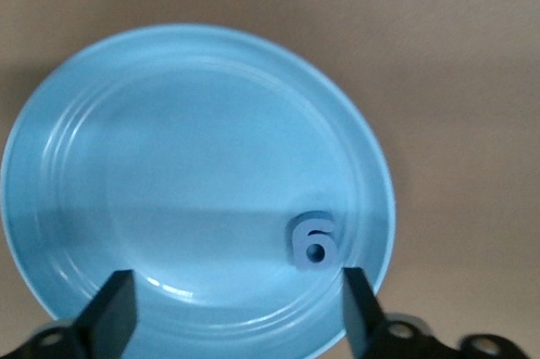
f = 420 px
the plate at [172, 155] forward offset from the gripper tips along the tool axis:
0.063 m.
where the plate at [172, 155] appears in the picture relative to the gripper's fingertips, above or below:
Above.
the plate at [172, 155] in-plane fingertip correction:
Left by 0.039 m; up by 0.038 m.
